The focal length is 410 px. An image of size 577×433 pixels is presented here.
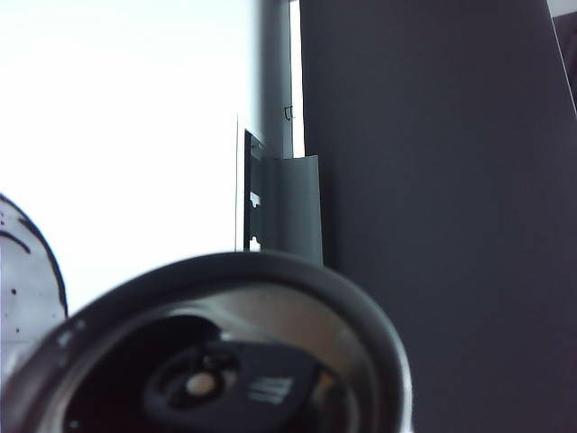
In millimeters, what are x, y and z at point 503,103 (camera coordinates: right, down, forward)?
(231, -123, 453)

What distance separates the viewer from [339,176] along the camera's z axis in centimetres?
51.4

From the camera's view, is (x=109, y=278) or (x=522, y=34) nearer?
(x=109, y=278)

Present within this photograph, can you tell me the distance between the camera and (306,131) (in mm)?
557

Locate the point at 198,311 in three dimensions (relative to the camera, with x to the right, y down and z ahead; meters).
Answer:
(-0.017, 0.017, 0.074)

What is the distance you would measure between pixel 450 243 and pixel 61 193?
1.186 feet

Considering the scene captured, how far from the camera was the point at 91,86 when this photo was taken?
25.9cm

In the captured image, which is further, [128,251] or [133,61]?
[133,61]

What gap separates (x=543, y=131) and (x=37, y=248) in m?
0.47

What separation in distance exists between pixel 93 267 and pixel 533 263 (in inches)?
15.09

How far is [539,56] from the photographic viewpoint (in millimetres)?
452

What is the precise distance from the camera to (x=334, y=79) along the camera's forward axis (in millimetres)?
557

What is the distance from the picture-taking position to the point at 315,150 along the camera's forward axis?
54.1cm

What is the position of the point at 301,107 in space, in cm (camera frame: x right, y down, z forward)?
(1.1, -15.1, 57.7)

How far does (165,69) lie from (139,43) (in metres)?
0.03

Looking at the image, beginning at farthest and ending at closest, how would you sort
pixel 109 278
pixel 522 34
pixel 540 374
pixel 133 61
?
pixel 522 34 > pixel 540 374 > pixel 133 61 > pixel 109 278

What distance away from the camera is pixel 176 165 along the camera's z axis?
0.33 meters

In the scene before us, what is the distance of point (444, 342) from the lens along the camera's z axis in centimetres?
41.0

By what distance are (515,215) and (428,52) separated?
8.92 inches

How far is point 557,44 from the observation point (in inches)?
17.69

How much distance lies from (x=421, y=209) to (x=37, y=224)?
1.206 feet

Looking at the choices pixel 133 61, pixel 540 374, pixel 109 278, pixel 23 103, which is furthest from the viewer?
pixel 540 374

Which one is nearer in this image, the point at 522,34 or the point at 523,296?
the point at 523,296
